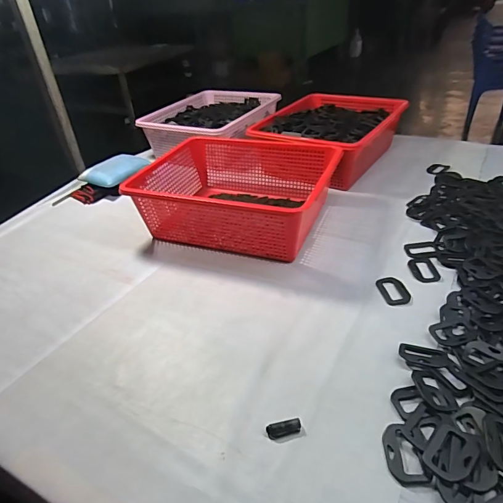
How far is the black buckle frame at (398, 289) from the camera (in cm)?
63.0
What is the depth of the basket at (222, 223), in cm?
82.8
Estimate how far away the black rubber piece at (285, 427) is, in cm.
44.6
